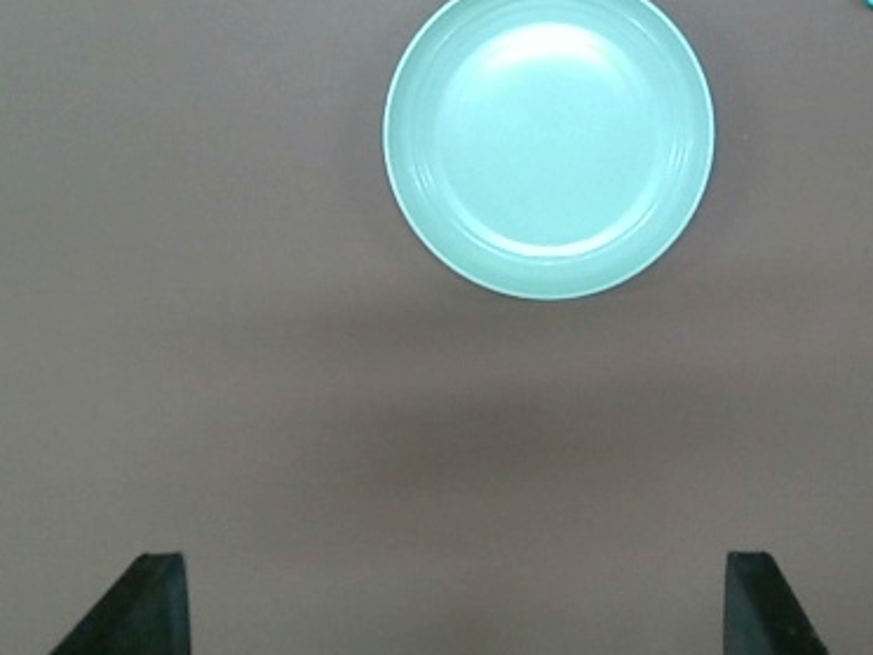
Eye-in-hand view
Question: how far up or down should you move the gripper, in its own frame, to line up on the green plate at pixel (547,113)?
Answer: up by 9.7 cm

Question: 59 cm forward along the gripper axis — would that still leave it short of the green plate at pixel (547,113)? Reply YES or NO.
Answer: NO

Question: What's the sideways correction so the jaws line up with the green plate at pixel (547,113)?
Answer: right by 2.9 cm

